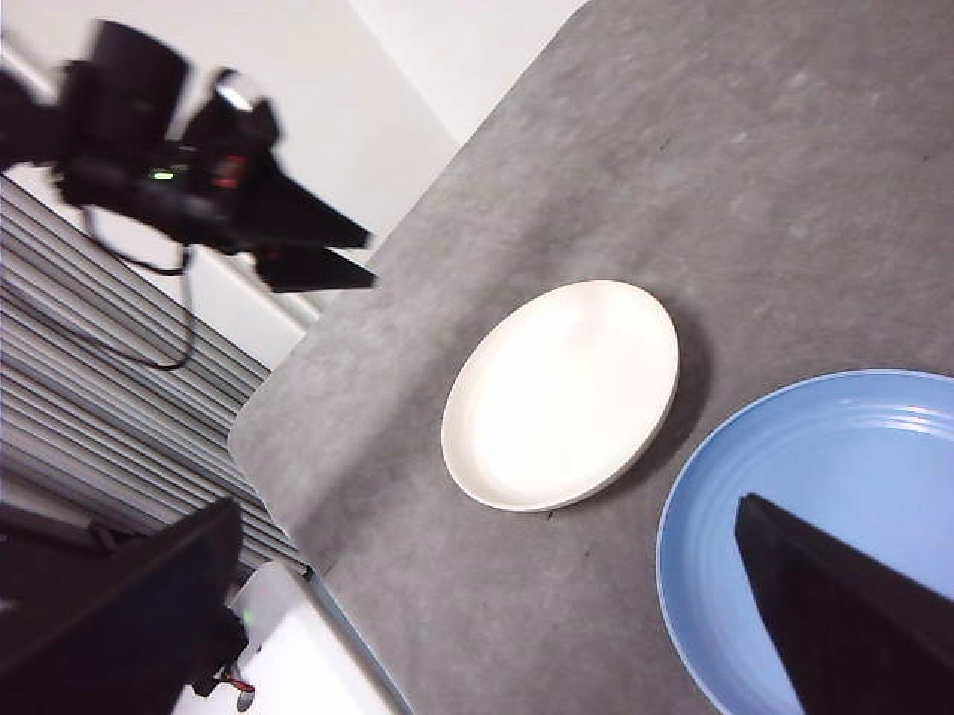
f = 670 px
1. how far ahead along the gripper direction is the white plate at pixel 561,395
36 centimeters
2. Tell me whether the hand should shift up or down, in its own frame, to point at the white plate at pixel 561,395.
Down
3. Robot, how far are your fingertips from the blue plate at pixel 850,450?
30 centimeters
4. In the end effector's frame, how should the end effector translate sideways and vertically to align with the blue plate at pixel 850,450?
Right: 19 centimeters, then down: 10 centimeters
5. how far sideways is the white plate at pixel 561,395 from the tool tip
Right: 5 centimeters
